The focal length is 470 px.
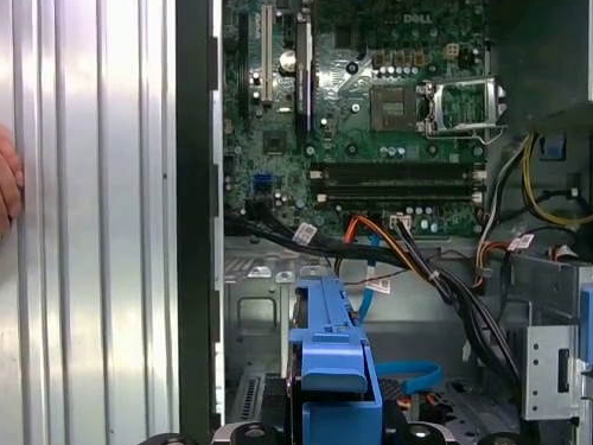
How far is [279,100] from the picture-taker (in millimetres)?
431

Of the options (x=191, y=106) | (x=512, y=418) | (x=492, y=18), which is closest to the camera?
(x=191, y=106)

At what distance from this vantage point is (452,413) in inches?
15.92

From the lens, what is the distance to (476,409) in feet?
1.32

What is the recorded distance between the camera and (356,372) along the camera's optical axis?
0.13 m

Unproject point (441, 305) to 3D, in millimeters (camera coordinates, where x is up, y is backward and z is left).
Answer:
(-81, -460, -142)

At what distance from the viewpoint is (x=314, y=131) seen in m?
0.43

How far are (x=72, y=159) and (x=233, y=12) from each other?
206 millimetres

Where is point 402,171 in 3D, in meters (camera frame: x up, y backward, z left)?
(0.047, -0.431, -0.097)

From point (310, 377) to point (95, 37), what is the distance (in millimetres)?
435

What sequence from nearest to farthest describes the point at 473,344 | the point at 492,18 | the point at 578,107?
the point at 578,107, the point at 473,344, the point at 492,18

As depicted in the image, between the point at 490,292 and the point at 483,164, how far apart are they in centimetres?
11.6

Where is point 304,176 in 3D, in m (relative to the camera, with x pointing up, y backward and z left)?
(0.043, -0.434, -0.007)

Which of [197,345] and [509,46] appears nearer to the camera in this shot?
[197,345]

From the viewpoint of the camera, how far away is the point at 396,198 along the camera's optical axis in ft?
1.40

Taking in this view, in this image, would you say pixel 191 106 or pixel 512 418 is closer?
pixel 191 106

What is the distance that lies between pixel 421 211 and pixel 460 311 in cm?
9.9

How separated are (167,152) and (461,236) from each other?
0.29 metres

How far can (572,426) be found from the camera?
303mm

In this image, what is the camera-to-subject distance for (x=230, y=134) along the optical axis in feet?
1.42

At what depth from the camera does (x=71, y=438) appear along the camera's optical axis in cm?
45.9

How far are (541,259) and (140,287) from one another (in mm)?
349

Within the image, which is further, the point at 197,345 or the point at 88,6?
the point at 88,6
